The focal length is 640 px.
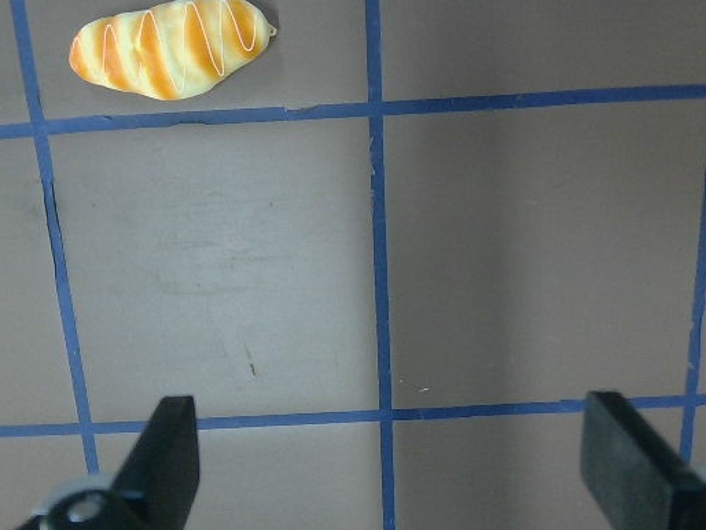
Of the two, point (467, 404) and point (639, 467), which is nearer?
point (639, 467)

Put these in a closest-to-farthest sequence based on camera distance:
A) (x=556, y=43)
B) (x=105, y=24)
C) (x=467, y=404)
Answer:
(x=105, y=24) < (x=556, y=43) < (x=467, y=404)

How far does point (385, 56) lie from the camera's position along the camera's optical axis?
1.449 feet

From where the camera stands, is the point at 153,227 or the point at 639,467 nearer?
the point at 639,467

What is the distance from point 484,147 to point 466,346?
153 millimetres

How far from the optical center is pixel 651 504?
11.4 centimetres

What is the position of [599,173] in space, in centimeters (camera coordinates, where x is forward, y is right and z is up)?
(46.4, 17.8, 6.6)

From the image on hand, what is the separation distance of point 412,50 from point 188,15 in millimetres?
150

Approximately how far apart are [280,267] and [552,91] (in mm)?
232

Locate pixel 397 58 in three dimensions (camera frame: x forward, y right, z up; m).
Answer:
(0.442, 0.031, 0.143)

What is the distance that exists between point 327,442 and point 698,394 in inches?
11.68

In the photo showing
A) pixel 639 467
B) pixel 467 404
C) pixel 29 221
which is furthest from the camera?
pixel 467 404

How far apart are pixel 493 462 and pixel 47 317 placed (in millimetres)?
371

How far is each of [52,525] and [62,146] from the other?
0.417 metres

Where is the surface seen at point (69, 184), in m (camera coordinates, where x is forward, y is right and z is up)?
(0.464, -0.207, 0.059)

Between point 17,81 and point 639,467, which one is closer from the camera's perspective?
point 639,467

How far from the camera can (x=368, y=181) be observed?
1.526 feet

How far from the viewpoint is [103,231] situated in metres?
0.474

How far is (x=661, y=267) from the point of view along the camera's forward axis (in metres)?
0.484

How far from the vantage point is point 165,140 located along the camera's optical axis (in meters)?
0.456

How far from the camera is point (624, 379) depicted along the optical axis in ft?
1.671

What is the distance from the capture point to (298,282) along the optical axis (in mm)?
486

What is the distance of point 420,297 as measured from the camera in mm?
490
